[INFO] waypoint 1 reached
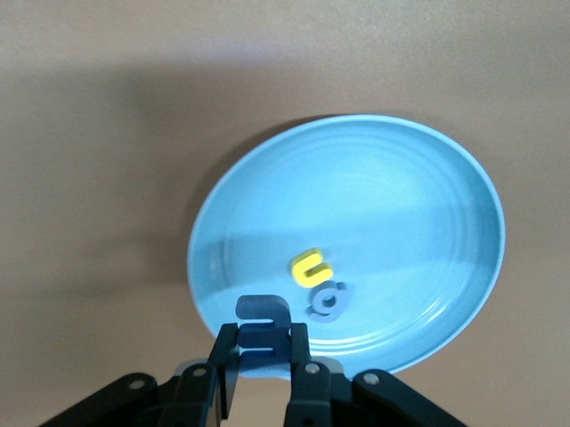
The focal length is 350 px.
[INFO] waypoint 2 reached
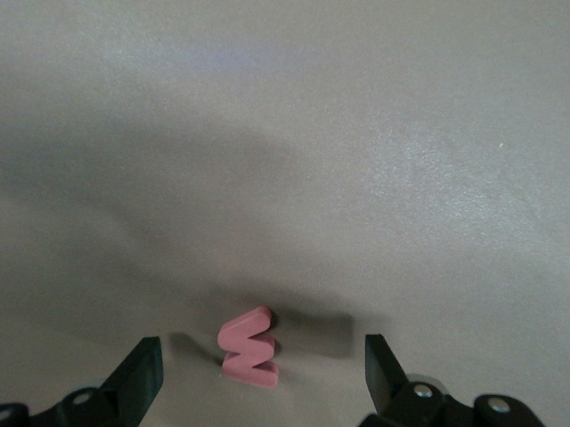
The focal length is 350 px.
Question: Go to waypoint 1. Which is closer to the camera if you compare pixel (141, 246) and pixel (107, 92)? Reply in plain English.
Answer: The nearer one is pixel (107, 92).

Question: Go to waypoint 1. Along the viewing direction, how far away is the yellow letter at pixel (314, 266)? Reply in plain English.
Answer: Close to 0.231 meters.

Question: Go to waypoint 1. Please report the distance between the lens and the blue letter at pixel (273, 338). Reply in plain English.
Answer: Somewhere near 0.141 meters.

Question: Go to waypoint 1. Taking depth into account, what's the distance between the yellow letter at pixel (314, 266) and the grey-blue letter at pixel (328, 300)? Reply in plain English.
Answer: It comes to 0.036 meters.

